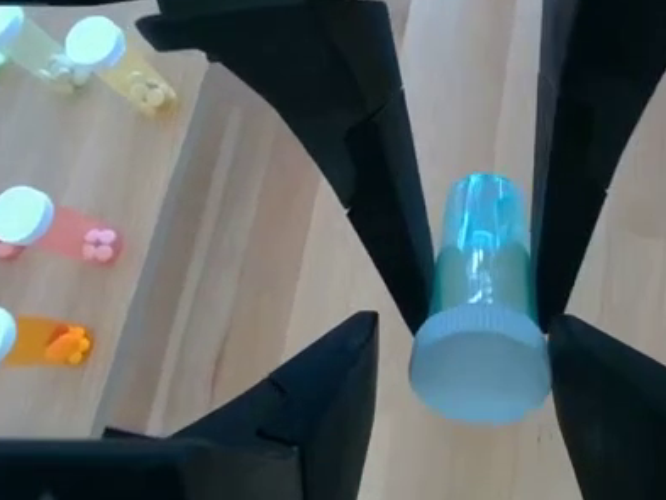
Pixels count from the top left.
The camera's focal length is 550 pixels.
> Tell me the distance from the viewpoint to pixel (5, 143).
Looks like 36.0 cm.
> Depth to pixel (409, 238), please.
Roughly 10.9 cm.
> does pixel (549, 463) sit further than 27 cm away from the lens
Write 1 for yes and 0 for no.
1
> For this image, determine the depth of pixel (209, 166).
Close to 49.7 cm.
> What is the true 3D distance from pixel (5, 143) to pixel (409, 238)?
The distance is about 33.3 cm.
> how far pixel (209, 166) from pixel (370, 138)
I'd say 41.7 cm.
